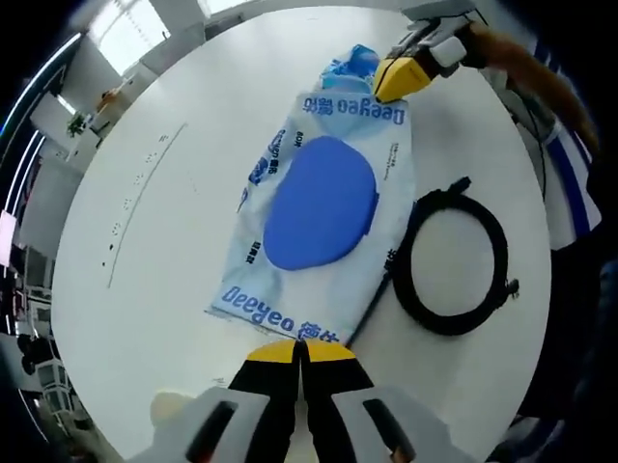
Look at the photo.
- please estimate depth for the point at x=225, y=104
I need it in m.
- 0.244 m
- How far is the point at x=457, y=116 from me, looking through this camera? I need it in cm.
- 17.9 cm
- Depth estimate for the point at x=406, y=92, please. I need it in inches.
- 4.9 in
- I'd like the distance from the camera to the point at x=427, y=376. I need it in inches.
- 4.5 in
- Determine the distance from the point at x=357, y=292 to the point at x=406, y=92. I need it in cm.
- 17.3 cm
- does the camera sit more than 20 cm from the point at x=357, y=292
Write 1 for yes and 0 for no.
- 0
